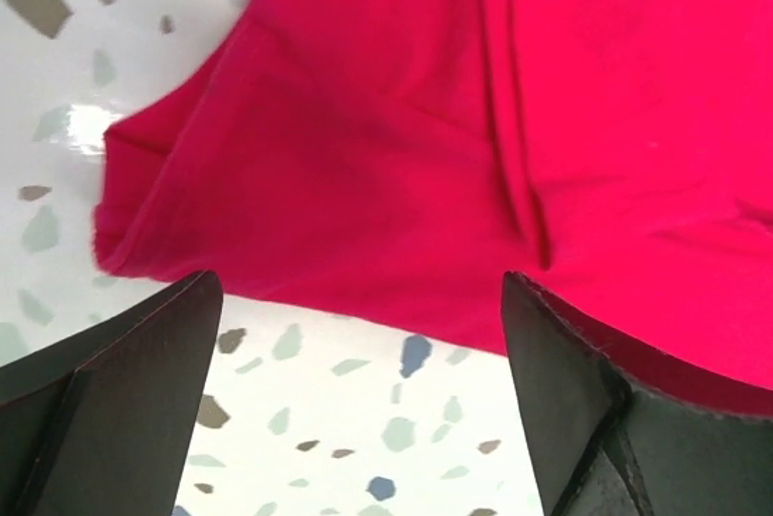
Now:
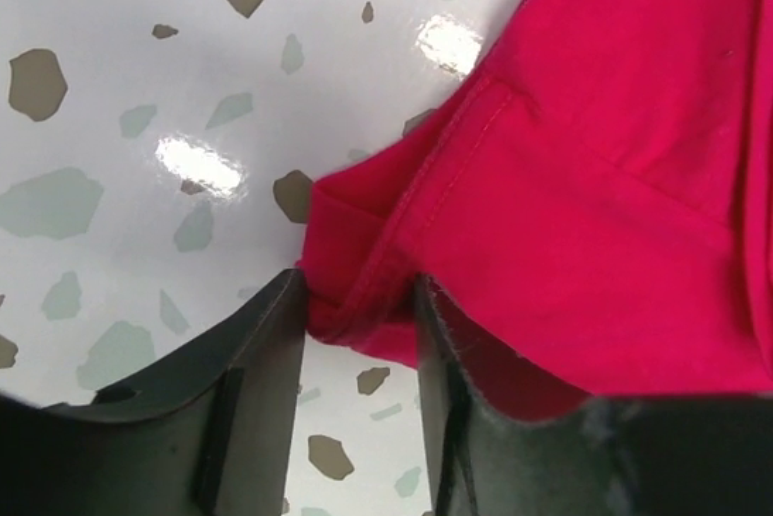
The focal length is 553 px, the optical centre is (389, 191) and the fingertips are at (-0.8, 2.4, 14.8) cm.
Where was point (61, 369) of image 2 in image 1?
out of view
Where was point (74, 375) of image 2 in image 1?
out of view
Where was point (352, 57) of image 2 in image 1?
[159, 65]
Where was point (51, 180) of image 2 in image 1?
out of view
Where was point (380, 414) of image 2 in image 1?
[244, 369]
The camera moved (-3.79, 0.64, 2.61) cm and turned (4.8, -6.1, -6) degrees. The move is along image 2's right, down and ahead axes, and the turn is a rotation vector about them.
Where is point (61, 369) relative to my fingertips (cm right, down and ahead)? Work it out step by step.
In image 1: out of view, so can't triangulate
Depth ≈ 16.7 cm
Right of the camera ≈ -10.0 cm
Down from the camera ≈ 5.5 cm
From the fingertips = (right, down, depth) - fingertips = (-10.0, 5.5, 16.7) - (-0.8, 2.4, 14.8) = (-9.2, 3.1, 1.9) cm
Between the fingers? no
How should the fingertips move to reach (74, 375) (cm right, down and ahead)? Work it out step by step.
In image 1: out of view, so can't triangulate
Depth ≈ 16.8 cm
Right of the camera ≈ -9.7 cm
Down from the camera ≈ 5.7 cm
From the fingertips = (right, down, depth) - fingertips = (-9.7, 5.7, 16.8) - (-0.8, 2.4, 14.8) = (-8.9, 3.3, 2.0) cm
Between the fingers? no
